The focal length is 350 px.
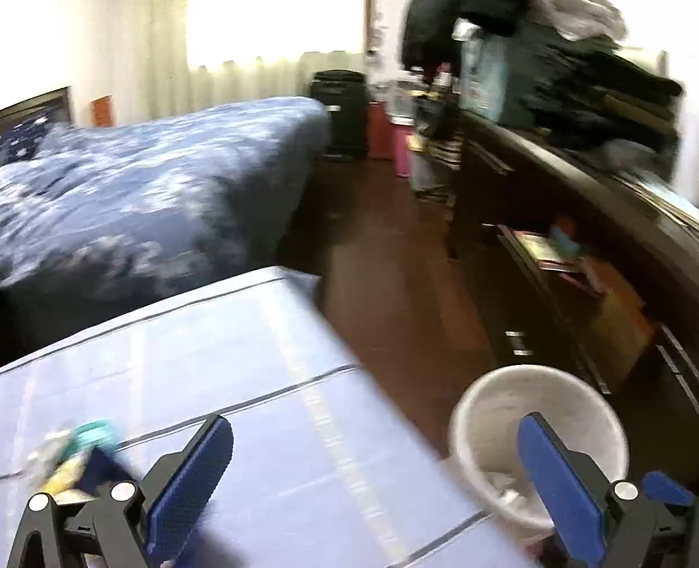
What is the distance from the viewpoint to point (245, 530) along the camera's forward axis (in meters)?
0.18

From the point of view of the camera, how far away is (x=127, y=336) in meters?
0.33

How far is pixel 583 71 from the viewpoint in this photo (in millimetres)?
440

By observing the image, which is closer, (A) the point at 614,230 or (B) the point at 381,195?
(A) the point at 614,230

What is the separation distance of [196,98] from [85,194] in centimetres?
264.1

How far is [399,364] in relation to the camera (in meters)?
0.97

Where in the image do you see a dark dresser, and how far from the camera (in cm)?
[663, 279], 31.3 cm

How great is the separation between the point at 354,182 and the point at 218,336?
207.1 cm

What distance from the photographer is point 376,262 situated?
144.2cm

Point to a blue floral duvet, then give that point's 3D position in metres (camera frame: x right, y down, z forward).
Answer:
[111, 192], at (-0.462, -0.188, 0.549)

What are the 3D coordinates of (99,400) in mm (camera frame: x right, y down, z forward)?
(-242, 102, 257)

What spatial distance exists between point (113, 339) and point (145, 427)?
14.3cm

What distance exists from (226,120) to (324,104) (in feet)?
4.75

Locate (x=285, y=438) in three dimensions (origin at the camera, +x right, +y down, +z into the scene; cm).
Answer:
(-4.9, 11.4, 24.0)

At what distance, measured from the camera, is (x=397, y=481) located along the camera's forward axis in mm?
210

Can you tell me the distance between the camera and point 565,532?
0.06 metres

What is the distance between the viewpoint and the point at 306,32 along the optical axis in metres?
2.31

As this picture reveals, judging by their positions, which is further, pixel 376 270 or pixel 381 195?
pixel 381 195

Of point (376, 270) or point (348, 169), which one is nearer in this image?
point (376, 270)
